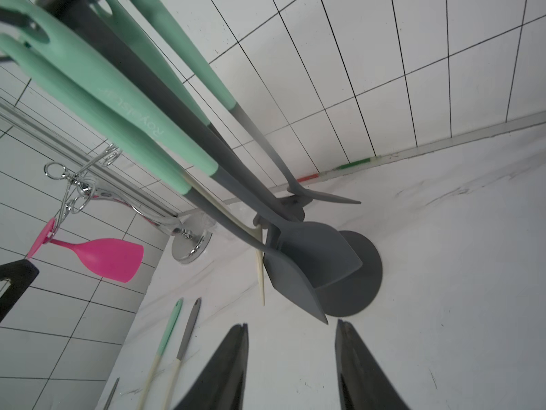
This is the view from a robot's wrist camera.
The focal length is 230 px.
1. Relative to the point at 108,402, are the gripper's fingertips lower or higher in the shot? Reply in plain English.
In the shot, the gripper's fingertips appear higher than the point at 108,402.
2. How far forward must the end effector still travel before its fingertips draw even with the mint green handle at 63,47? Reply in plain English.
About 64 millimeters.
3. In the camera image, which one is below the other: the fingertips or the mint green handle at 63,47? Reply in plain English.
The fingertips appear below the mint green handle at 63,47 in the camera image.
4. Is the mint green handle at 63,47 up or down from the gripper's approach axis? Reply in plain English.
For pointing at the mint green handle at 63,47, the required vertical shift in gripper coordinates is up.
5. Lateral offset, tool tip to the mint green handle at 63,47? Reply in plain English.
For the mint green handle at 63,47: 108 millimeters left.
